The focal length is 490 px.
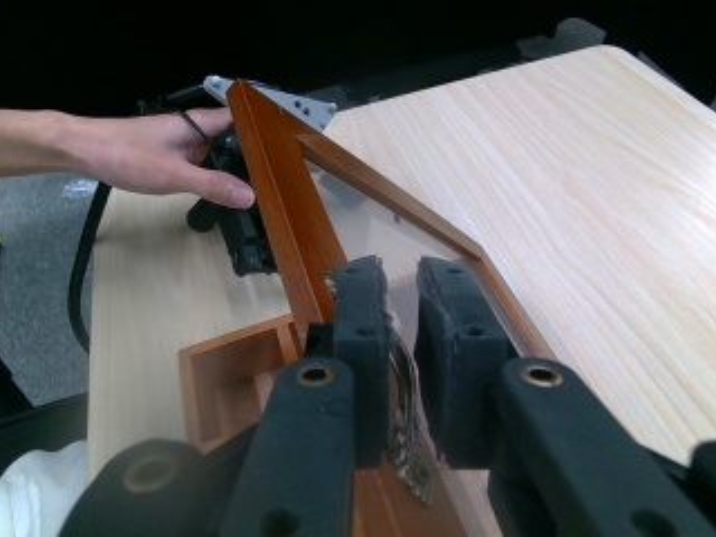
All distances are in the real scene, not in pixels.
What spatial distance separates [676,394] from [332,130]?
0.378 metres

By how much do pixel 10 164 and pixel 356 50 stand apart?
648 mm

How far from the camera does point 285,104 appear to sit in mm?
311

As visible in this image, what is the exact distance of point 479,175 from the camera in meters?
0.446

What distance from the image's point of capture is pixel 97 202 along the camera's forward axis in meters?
0.427

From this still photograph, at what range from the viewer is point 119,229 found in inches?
17.41

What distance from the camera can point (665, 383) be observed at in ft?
1.013

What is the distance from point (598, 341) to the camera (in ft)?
1.086

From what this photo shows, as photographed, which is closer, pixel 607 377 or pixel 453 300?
pixel 453 300

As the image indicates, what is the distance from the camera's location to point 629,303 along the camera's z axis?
0.348 meters

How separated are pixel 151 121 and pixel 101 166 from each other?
0.149ft

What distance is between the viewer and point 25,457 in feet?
1.327

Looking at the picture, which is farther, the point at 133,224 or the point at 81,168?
the point at 133,224

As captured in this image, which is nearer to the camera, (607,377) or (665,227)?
(607,377)

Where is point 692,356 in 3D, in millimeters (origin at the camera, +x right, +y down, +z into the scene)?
(220, 58, 318)

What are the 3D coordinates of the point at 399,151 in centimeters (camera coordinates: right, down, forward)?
(4.1, -11.5, 47.8)

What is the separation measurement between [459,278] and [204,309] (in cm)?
31.5

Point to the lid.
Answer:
(276,189)
